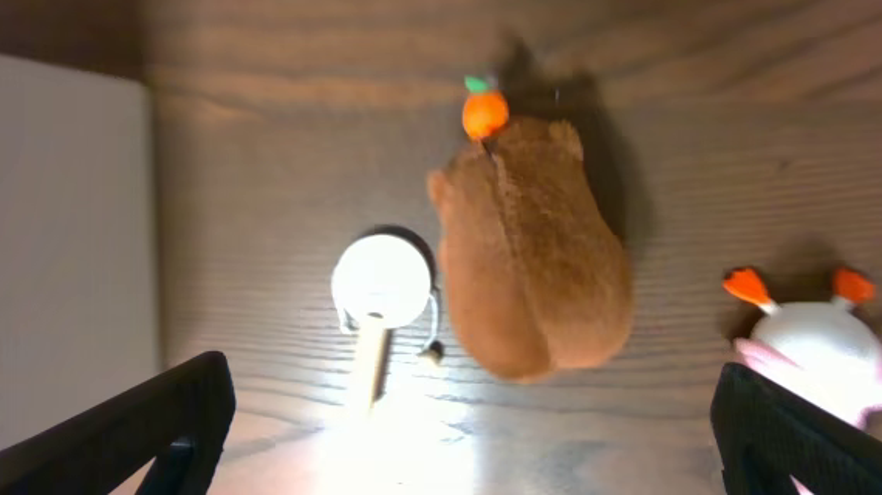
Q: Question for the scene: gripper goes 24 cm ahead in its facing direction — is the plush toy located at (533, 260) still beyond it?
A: Nope.
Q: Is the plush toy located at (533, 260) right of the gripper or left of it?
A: right
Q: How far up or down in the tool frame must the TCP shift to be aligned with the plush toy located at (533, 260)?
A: Down by 2.6 cm.
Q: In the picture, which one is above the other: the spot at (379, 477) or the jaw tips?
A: The jaw tips.
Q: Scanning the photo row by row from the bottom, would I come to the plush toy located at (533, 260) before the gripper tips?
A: Nope.
